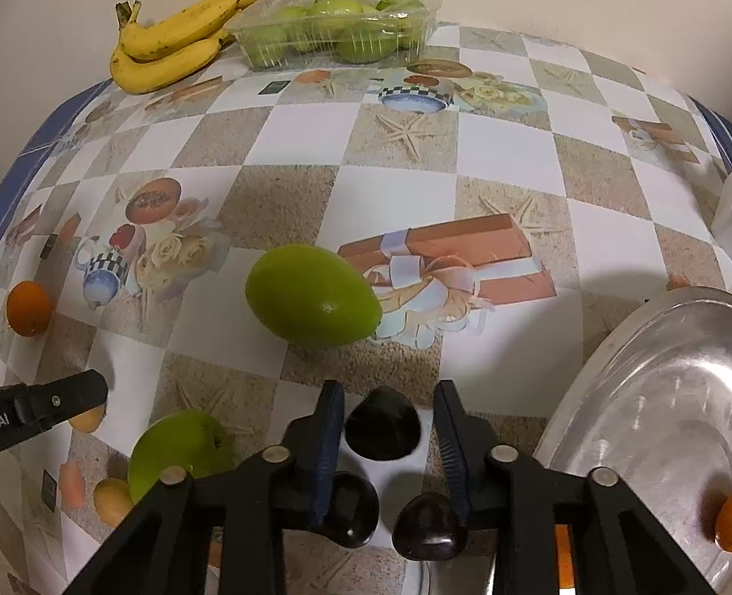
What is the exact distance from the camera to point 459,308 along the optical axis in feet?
0.476

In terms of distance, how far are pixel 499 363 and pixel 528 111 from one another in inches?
7.17

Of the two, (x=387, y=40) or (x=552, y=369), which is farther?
(x=387, y=40)

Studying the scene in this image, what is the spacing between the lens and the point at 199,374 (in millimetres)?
145

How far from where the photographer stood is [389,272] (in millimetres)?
155

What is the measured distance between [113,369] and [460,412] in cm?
17.9

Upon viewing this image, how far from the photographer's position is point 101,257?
18.3cm

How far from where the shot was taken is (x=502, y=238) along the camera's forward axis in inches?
6.17

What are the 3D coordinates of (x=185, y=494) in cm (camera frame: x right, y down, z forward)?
(-4.1, 4.4, 6.0)

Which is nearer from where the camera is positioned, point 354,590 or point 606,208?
point 354,590

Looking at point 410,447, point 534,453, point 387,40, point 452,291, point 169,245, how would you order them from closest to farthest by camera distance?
1. point 534,453
2. point 410,447
3. point 452,291
4. point 169,245
5. point 387,40

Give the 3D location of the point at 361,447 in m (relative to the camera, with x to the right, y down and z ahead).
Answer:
(-0.002, 0.054, 0.114)

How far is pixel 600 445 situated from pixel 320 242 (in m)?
0.162

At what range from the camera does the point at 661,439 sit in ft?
0.347

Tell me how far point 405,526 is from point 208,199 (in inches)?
7.84

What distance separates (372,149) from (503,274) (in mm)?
105

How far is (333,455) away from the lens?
8.7 centimetres

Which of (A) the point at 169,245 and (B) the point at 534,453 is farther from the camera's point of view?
(A) the point at 169,245

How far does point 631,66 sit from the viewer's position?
229mm

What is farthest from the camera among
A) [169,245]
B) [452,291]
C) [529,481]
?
[169,245]

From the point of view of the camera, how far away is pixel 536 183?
0.169 m

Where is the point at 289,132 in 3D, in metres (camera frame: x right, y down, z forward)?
(-0.052, -0.109, 0.204)

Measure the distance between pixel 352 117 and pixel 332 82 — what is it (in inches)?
2.23
